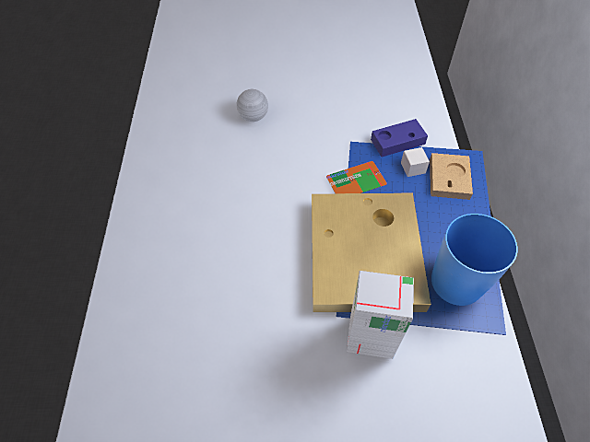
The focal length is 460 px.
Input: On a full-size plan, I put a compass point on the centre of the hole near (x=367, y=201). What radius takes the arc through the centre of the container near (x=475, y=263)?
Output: 169 mm
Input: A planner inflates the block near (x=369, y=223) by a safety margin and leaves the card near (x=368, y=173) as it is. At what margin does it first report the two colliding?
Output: 8 mm
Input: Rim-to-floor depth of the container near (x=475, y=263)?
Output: 107 mm
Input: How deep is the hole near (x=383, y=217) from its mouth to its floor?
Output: 22 mm
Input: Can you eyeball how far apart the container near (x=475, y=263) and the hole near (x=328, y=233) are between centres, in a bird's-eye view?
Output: 191 mm
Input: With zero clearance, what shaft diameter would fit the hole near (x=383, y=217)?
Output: 31 mm
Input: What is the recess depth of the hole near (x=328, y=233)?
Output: 5 mm
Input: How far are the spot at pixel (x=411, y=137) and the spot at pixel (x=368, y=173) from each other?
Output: 98 mm
